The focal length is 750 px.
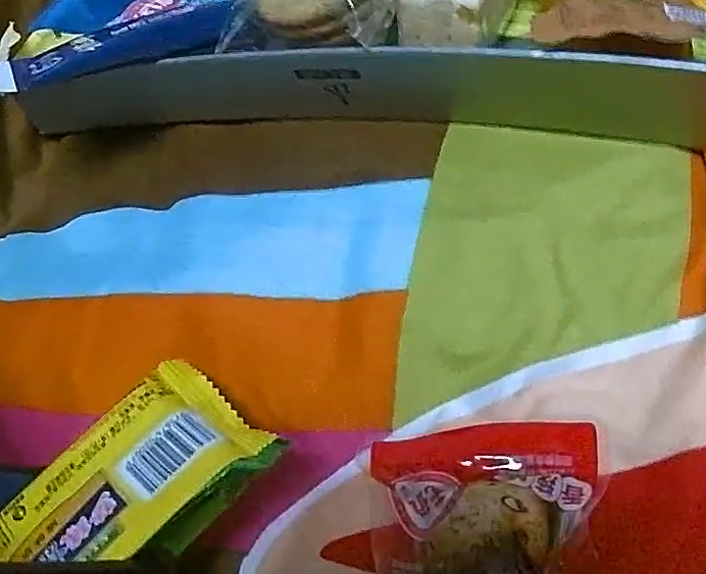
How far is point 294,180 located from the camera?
24.8cm

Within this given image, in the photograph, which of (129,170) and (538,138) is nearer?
(538,138)

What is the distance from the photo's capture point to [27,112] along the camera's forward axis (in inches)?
12.38

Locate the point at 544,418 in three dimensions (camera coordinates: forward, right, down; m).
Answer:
(0.188, 0.049, 0.033)

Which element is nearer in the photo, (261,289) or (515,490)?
(515,490)

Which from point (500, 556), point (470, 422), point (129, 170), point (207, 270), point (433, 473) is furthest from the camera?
point (129, 170)

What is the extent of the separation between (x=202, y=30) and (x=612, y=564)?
0.220 m

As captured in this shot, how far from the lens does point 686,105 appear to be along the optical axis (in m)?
0.197

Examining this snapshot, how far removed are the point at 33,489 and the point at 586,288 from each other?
6.12 inches

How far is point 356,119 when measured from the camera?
0.837 ft

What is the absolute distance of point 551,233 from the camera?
0.208 meters

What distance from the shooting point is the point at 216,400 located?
19.1 centimetres

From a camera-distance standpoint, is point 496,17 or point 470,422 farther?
point 496,17

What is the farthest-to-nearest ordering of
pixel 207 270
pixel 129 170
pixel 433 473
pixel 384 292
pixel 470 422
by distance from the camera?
pixel 129 170 → pixel 207 270 → pixel 384 292 → pixel 470 422 → pixel 433 473

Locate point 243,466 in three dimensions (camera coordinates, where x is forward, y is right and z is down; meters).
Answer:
(0.170, -0.026, 0.040)

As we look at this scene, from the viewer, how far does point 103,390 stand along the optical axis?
0.226 meters

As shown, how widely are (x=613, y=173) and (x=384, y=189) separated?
0.069 m

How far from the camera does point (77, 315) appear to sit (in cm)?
24.4

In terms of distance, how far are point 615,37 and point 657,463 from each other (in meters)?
0.119

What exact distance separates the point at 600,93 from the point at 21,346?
0.200 metres

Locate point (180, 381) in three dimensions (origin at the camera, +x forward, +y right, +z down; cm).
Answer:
(19.4, -4.5, 2.3)

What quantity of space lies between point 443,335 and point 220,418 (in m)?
0.064

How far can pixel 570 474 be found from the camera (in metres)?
0.170
